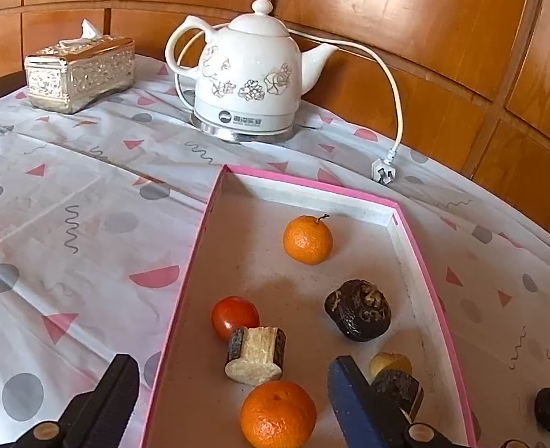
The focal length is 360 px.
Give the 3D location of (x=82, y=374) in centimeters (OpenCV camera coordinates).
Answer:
(-11.0, 8.5, 16.9)

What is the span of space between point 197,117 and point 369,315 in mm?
364

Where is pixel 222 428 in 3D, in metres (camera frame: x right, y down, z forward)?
(-0.026, 0.108, 0.165)

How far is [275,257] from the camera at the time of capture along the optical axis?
28.6cm

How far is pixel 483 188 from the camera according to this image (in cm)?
49.9

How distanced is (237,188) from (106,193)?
12.9 centimetres

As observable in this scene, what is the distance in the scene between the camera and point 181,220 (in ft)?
1.00

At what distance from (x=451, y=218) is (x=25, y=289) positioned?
0.45m

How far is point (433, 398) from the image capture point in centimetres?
20.9

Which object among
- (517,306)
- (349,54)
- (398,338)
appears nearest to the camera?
(398,338)

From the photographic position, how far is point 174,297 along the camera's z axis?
234 mm

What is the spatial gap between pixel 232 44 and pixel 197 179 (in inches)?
7.46

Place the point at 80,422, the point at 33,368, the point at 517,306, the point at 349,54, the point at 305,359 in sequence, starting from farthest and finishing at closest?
the point at 349,54 → the point at 517,306 → the point at 305,359 → the point at 33,368 → the point at 80,422

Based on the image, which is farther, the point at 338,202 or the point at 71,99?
the point at 71,99

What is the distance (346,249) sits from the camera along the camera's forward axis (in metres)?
0.32

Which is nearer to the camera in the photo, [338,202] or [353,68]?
[338,202]

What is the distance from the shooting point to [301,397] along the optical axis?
15.8cm

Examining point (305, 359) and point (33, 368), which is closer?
point (33, 368)

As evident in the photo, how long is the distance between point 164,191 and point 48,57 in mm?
334

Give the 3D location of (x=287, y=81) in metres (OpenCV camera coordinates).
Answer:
(0.020, -0.184, 0.434)

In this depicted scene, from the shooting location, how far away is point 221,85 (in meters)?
0.43

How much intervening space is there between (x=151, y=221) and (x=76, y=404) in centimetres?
23.4

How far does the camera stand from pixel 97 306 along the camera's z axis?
0.692ft
